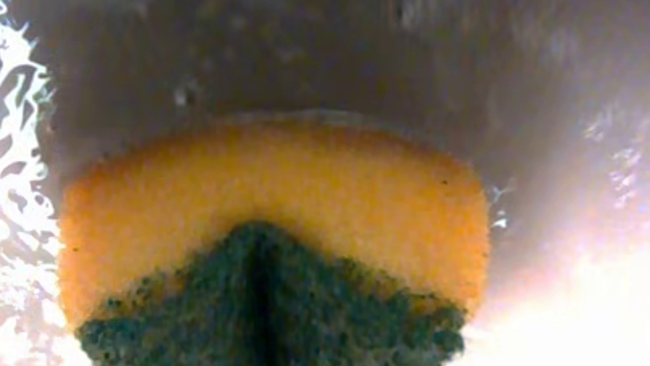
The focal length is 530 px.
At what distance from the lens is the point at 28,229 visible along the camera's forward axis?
7.5cm

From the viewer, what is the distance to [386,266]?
0.066 m

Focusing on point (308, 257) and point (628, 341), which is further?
point (628, 341)

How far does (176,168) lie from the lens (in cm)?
6.6

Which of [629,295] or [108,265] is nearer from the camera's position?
[108,265]

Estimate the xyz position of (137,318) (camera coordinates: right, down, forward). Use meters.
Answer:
(-0.023, 0.016, 0.062)

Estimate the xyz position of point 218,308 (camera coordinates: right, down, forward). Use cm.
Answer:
(-1.3, 1.5, 6.2)

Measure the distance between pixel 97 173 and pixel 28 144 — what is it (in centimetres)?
1.0

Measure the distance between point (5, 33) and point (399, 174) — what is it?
0.171 ft

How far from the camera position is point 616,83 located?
0.246 feet

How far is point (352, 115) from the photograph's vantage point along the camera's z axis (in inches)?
2.77

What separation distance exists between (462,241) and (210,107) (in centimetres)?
3.7

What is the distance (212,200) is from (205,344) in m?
0.017

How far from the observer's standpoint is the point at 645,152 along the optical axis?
0.082 metres

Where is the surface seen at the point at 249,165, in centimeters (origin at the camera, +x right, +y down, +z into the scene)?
(-1.0, -0.2, 6.5)

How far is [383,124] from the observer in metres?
0.072

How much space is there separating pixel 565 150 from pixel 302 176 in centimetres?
4.1

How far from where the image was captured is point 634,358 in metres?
0.108

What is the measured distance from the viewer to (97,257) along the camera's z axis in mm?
65

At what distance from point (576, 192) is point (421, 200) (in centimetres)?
3.0

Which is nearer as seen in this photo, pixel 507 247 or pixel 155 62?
pixel 155 62
